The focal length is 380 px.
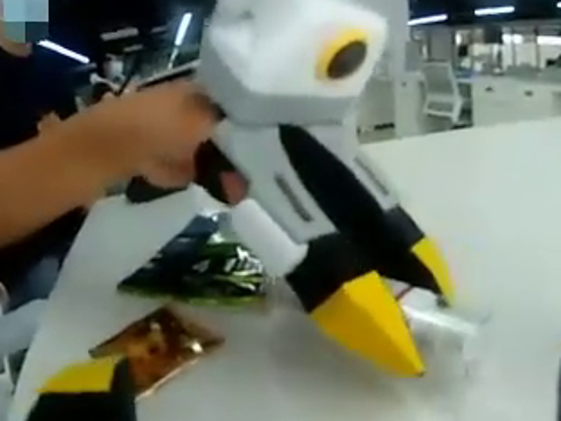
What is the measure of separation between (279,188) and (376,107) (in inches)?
188.11

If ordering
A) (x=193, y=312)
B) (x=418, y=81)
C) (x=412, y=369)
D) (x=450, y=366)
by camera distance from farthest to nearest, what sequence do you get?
(x=418, y=81)
(x=193, y=312)
(x=450, y=366)
(x=412, y=369)

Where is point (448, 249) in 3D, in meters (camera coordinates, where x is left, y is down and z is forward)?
(-0.123, 0.029, 0.259)

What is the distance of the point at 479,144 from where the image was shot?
553 millimetres

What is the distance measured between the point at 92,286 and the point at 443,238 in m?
0.283

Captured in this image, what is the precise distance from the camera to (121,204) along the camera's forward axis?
1.593 ft

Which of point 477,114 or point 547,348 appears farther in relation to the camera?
point 477,114

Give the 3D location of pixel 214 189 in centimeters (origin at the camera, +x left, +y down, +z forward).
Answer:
(2.9, -0.9, 16.5)

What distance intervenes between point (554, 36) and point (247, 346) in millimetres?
5828

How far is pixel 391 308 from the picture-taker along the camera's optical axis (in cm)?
13.7

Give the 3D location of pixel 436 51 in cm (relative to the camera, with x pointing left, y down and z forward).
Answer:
(-214.8, -229.1, 471.9)

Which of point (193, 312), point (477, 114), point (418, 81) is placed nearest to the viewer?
point (193, 312)

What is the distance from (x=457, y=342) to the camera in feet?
0.464

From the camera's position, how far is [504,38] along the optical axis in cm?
414.2

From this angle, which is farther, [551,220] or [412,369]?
[551,220]

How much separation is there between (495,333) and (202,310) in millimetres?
172

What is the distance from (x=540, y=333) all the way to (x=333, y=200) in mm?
133

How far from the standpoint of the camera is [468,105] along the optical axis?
122.41 inches

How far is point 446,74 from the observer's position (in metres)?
3.103

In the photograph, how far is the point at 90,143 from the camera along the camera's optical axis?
20.1 cm

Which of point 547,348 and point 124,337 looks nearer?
point 547,348

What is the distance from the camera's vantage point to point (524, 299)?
184 mm
